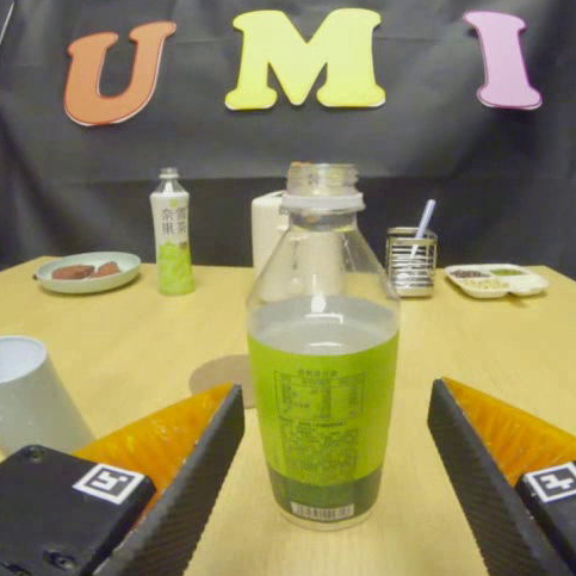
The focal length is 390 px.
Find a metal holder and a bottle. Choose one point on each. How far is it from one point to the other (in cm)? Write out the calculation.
Metal holder: pixel (410, 252), depth ≈ 57.9 cm
Bottle: pixel (321, 305), depth ≈ 13.2 cm
Difference across the image ≈ 11.4 cm
Depth difference = 57.9 - 13.2 = 44.7 cm
Straight-line distance = √(difference across the image² + depth difference²) = √(11.4² + 44.7²) = 46.1 cm
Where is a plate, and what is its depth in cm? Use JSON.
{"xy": [76, 288], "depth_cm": 49.5}
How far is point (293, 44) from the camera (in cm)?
75.8
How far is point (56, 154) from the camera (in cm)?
73.7
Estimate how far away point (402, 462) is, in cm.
21.0
